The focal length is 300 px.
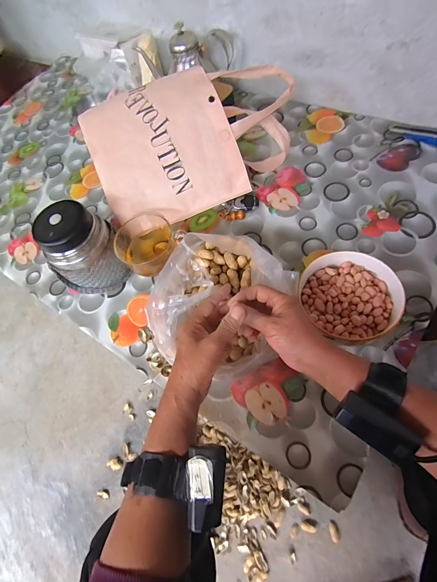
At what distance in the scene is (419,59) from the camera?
0.510 m

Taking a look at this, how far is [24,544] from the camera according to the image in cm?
73.4

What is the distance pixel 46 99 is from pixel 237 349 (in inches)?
37.37

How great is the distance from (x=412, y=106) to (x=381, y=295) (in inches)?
16.57

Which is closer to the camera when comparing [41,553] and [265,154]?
[265,154]

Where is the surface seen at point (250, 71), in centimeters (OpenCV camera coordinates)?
(5.9, -40.6, 55.4)

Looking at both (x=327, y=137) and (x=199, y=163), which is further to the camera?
(x=327, y=137)

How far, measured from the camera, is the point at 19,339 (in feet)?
3.391

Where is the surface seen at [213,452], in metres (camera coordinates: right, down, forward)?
(-0.005, 0.156, 0.289)

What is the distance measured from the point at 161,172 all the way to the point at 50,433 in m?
0.794

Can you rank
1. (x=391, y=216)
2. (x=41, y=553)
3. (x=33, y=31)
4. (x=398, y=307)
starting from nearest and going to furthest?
1. (x=398, y=307)
2. (x=391, y=216)
3. (x=41, y=553)
4. (x=33, y=31)

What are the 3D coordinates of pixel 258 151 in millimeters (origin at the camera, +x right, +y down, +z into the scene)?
(88, -302, 650)

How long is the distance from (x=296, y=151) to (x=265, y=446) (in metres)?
0.562

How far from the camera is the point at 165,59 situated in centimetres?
78.5

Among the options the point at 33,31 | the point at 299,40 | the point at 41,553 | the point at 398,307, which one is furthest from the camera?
the point at 33,31

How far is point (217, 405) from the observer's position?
445 mm

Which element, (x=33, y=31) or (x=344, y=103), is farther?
(x=33, y=31)

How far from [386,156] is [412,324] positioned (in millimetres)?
342

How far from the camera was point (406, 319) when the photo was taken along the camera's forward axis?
1.472 ft

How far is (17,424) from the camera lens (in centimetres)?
87.3

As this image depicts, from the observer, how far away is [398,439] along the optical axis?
27.1cm

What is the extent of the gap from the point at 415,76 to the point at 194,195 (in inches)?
17.60

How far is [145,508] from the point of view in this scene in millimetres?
273
